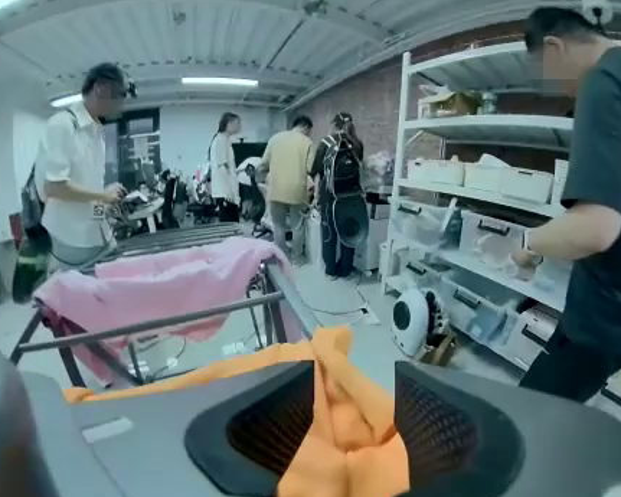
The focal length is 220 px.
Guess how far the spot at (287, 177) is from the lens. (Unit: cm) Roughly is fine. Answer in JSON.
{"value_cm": 208}
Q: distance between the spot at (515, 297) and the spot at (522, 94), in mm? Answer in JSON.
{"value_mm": 1487}
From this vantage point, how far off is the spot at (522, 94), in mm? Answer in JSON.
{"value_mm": 935}
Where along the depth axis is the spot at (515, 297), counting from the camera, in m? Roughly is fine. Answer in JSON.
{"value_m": 0.88}
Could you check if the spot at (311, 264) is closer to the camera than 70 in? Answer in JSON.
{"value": false}
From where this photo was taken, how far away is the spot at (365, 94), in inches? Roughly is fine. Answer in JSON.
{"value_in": 100}
